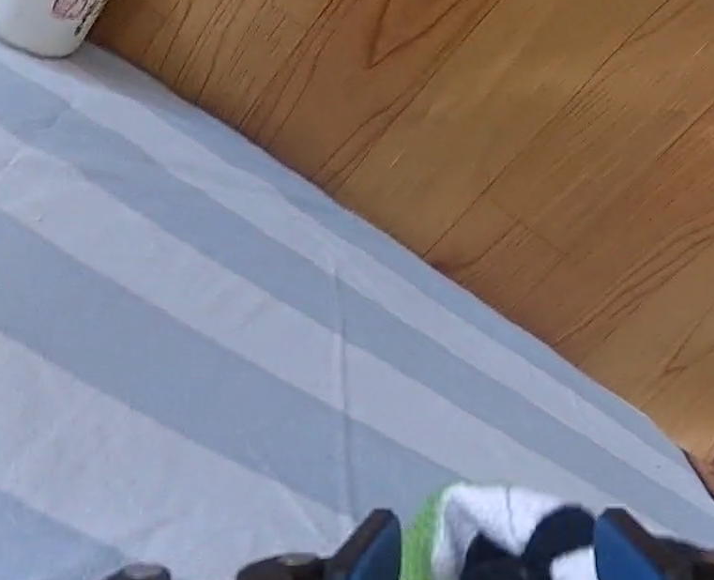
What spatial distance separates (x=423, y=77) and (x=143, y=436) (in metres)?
0.326

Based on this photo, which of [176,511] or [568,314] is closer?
[176,511]

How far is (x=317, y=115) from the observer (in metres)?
0.486

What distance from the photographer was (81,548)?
0.191 meters

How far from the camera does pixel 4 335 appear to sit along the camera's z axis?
0.231m

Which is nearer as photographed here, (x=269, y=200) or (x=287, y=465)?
(x=287, y=465)

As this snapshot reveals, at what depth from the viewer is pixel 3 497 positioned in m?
0.186

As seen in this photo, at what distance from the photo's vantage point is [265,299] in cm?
35.7

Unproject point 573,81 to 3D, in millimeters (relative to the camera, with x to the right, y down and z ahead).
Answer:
(148, -152, 466)

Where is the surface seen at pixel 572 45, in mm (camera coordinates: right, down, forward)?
(144, -175, 452)

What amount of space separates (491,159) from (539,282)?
11.8 centimetres

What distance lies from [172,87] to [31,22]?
0.125 m

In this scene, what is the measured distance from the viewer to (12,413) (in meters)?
0.211

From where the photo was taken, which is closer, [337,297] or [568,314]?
[337,297]

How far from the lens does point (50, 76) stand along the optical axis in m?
0.382

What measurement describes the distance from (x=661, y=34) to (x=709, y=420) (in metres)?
0.383

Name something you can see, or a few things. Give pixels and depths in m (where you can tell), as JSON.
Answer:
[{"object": "wood-grain panel", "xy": [584, 49], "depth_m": 0.452}, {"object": "garment", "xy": [454, 563]}]

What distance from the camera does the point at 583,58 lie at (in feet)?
1.497
